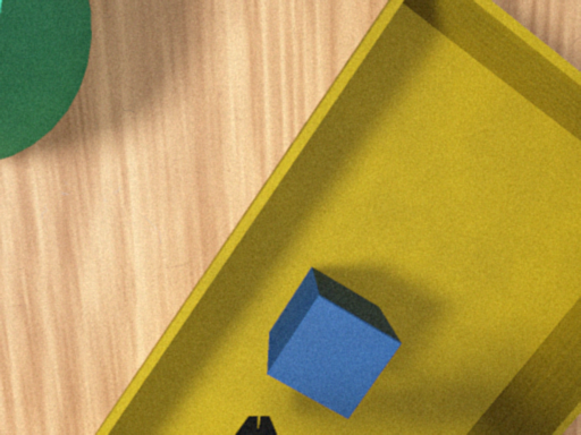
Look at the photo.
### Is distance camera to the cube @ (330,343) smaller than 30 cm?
Yes.

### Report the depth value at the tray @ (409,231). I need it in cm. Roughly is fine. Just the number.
16

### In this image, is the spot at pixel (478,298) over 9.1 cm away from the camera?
Yes.

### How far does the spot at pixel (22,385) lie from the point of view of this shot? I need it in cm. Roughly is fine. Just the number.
17

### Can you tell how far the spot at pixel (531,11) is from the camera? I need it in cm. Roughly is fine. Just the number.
15

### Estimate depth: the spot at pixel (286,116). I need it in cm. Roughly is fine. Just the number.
15

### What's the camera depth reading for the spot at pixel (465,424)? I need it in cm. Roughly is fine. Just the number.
17

